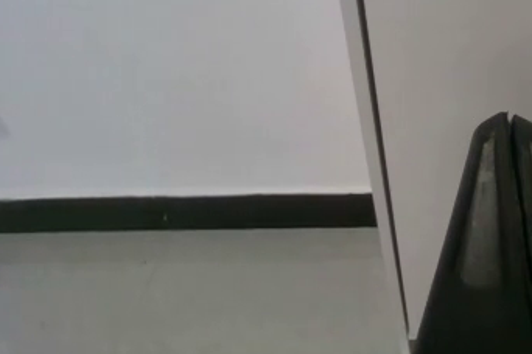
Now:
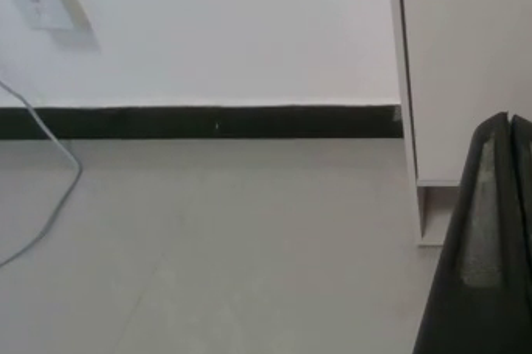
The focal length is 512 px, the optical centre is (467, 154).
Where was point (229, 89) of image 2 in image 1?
[174, 177]
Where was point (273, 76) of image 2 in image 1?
[227, 163]
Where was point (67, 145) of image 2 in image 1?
out of view
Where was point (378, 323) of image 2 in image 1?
out of view
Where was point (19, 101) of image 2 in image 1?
out of view
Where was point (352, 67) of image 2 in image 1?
[325, 153]
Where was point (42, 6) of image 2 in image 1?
out of view
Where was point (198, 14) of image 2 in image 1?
[127, 95]
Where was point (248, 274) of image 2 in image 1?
out of view
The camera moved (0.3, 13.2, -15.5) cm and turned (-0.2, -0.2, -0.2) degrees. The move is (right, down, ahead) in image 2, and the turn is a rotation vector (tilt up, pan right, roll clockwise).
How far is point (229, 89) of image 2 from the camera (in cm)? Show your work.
Match in image 1: (174, 177)
Lens distortion: small
With the camera's turn undone = (174, 177) rotated by (0.2, 0.2, 0.2) degrees = (176, 174)
Disparity in y = 174 - 89 = 85 px
Pixels from centre = 174 - 154 = 20 px
Depth = (focal length × move down - pixels from centre × move ahead) / disparity = (512 × 13.2 - 20 × (-15.5)) / 85 = (6758.4 - (-310)) / 85 = 7068.4 / 85 = 83.2 cm
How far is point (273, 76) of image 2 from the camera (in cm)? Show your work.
Match in image 1: (227, 163)
Lens distortion: small
With the camera's turn undone = (227, 163) rotated by (0.2, 0.2, 0.2) degrees = (229, 160)
Disparity in y = 160 - 76 = 84 px
Pixels from centre = 160 - 154 = 6 px
Depth = (focal length × move down - pixels from centre × move ahead) / disparity = (512 × 13.2 - 6 × (-15.5)) / 84 = (6758.4 - (-93)) / 84 = 6851.4 / 84 = 81.6 cm
